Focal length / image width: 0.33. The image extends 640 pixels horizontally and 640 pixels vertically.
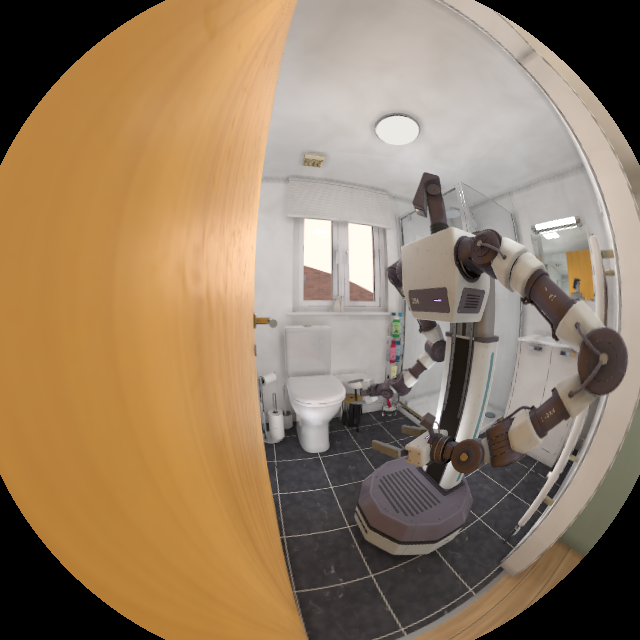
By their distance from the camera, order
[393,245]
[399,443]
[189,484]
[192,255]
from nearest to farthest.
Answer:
[189,484] → [192,255] → [399,443] → [393,245]

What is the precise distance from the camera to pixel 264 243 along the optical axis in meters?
1.603

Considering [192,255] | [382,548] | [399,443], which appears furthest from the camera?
[399,443]

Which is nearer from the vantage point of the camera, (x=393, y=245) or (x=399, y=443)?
(x=399, y=443)

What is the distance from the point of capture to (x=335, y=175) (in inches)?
60.54

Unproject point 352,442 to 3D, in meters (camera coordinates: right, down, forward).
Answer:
(0.244, 0.921, 1.418)

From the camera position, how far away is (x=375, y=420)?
1.732 meters

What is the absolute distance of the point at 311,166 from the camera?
138.0 cm

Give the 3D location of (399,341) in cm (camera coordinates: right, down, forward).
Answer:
(70.9, 19.2, 181.6)

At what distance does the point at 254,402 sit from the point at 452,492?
2.930 ft

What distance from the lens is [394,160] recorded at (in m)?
1.243

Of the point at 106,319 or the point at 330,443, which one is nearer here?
the point at 106,319

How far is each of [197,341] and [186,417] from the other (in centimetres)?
3.7

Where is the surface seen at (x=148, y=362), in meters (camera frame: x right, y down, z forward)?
(-0.044, 0.011, 0.042)

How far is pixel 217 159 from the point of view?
0.088 metres

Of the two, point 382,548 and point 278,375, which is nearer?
point 382,548

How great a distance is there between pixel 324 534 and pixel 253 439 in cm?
82.6

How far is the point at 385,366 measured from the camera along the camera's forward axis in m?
1.917

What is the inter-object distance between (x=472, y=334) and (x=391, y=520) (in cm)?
73.6

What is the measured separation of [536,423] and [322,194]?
193.7 cm

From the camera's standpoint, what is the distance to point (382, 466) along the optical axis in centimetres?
83.7

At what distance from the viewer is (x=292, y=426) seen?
1655 mm

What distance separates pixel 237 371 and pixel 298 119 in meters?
1.405
